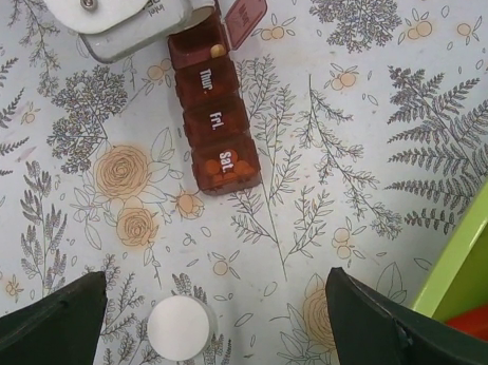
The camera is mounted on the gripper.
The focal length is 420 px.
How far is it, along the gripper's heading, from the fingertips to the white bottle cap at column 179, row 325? About 3.4 cm
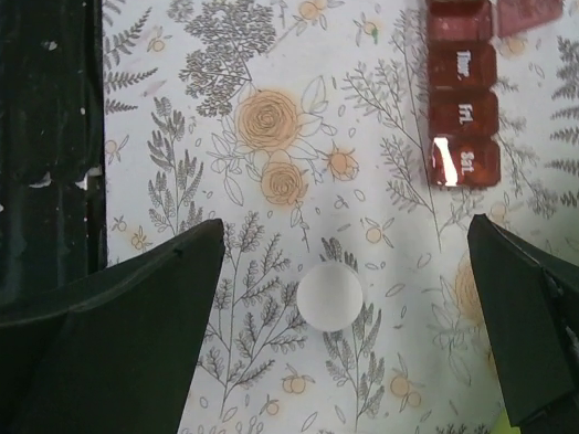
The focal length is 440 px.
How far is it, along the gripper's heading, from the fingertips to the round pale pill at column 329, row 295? About 2.5 cm
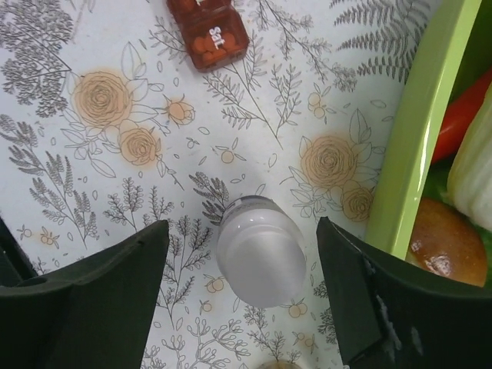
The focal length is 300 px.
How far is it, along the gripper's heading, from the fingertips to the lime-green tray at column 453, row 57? About 6.1 cm
